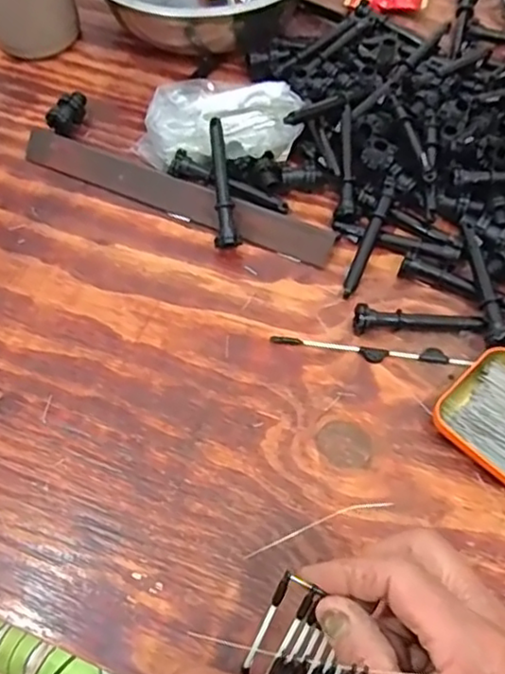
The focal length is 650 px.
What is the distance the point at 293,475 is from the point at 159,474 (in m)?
0.086

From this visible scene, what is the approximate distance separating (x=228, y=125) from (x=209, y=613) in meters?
0.371

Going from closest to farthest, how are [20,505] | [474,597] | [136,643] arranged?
1. [474,597]
2. [136,643]
3. [20,505]

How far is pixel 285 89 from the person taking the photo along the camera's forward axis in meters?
0.534

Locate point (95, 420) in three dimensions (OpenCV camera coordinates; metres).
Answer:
(-0.107, 0.057, 0.427)

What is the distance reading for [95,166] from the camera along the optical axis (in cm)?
53.5

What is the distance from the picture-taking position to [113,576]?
1.225 feet

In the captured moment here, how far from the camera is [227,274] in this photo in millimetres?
493

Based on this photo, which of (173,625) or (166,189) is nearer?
(173,625)

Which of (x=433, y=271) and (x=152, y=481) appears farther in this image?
(x=433, y=271)

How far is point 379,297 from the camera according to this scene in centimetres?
48.4

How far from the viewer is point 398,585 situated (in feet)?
0.862

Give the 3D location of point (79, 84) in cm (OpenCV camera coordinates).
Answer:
(-16.2, -23.3, 61.4)

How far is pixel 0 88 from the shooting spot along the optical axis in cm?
60.8

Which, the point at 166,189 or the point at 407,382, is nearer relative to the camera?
the point at 407,382

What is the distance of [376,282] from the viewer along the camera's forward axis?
491mm

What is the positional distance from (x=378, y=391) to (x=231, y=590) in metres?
0.164

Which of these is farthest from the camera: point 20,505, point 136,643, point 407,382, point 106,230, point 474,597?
point 106,230

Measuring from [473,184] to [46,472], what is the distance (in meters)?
0.373

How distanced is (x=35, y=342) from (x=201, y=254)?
0.142 metres

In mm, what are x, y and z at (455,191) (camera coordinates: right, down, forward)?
(152, -108, 511)

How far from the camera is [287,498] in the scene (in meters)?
0.400

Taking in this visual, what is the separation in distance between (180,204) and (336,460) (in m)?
0.243
